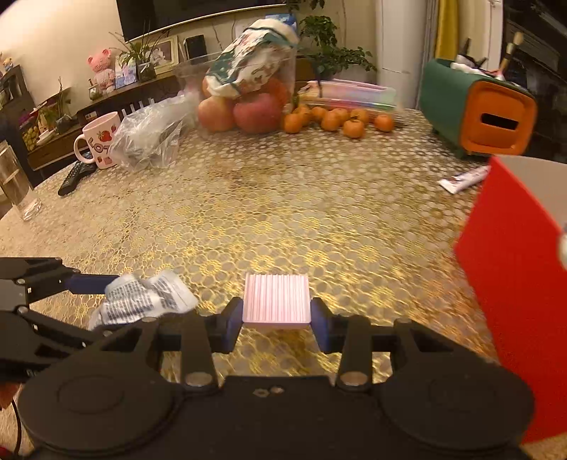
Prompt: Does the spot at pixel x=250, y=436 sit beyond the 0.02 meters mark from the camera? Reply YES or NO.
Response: YES.

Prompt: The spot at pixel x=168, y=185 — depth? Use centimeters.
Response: It's roughly 35.6 centimeters from the lens.

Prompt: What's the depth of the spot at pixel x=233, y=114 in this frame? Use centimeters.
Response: Roughly 41.8 centimeters from the viewpoint.

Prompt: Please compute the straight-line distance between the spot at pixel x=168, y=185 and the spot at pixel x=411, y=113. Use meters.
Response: Roughly 0.516 meters.

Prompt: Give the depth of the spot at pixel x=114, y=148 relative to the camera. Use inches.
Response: It's about 14.5 inches away.

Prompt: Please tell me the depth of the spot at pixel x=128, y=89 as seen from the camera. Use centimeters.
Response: About 129.1 centimeters from the camera.

